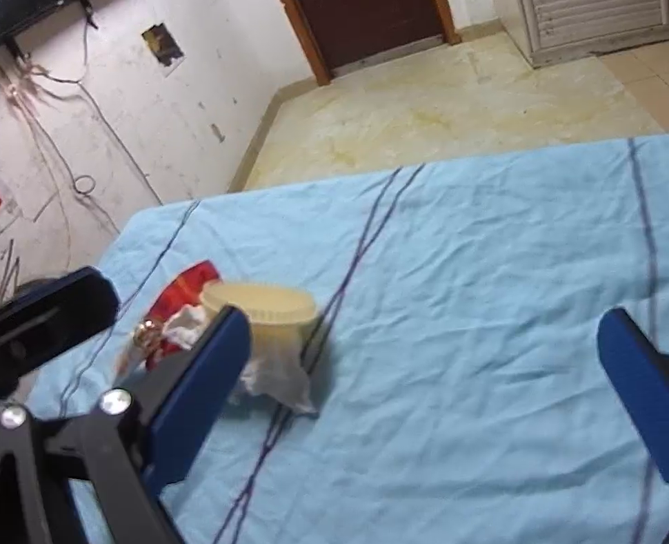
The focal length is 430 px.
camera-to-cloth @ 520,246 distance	20.8 cm
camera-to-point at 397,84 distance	208.4 cm
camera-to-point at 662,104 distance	115.2 cm
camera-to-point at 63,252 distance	104.7 cm
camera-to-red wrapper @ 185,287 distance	28.4 cm
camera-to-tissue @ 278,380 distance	20.6 cm
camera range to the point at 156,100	151.4 cm
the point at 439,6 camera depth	200.8 cm
